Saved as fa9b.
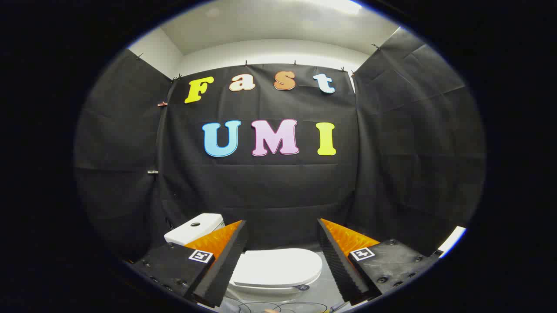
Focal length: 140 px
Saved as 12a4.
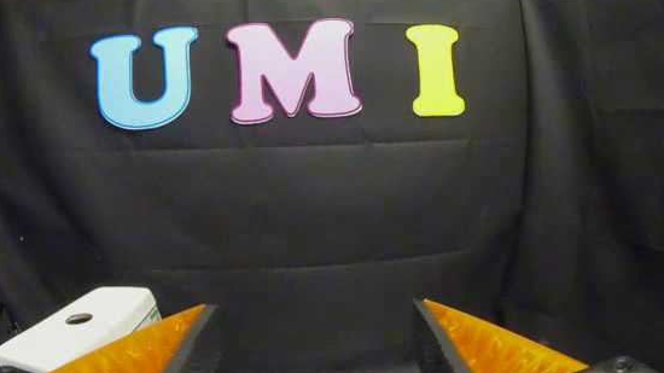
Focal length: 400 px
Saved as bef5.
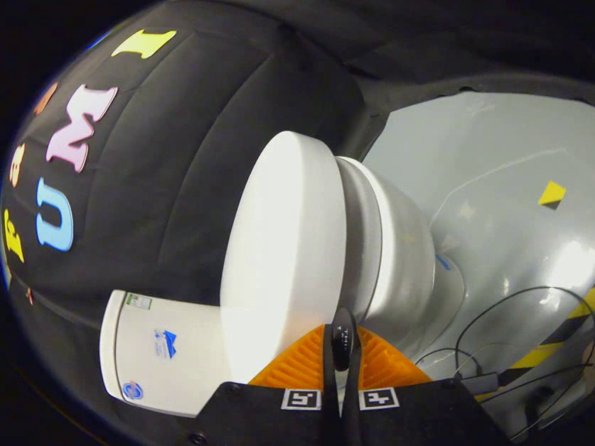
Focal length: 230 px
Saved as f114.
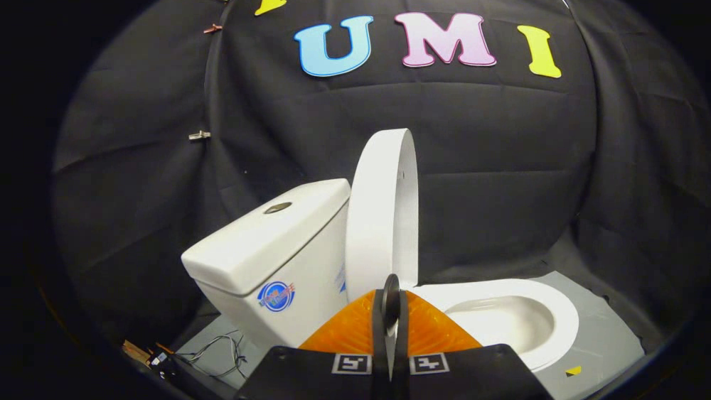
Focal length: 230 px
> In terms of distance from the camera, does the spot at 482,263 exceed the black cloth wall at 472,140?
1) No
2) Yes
2
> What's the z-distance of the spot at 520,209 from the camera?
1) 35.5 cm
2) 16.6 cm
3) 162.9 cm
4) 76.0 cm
4
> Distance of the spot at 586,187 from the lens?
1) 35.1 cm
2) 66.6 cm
2
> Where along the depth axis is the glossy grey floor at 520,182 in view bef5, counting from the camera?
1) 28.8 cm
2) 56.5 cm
1
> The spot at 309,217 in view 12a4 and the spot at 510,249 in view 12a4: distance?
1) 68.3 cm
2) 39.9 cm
1
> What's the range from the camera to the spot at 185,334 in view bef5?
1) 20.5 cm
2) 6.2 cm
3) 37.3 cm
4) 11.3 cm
3
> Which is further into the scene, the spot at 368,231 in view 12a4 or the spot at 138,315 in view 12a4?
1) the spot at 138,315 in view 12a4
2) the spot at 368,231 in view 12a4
2
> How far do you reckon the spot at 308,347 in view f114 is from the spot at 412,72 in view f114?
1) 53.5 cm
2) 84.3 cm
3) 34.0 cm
2
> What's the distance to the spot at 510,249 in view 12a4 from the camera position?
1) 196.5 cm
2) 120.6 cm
2
